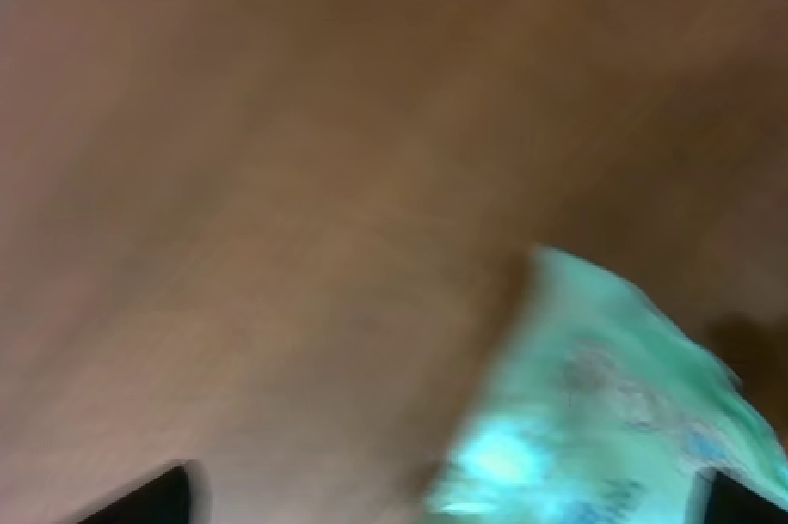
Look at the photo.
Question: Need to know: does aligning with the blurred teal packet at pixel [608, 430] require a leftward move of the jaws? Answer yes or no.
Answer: no

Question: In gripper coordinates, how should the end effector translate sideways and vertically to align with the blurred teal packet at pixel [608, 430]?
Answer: right 4.6 cm, then down 3.4 cm

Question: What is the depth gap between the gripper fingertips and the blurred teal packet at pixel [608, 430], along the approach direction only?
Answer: about 5.8 cm

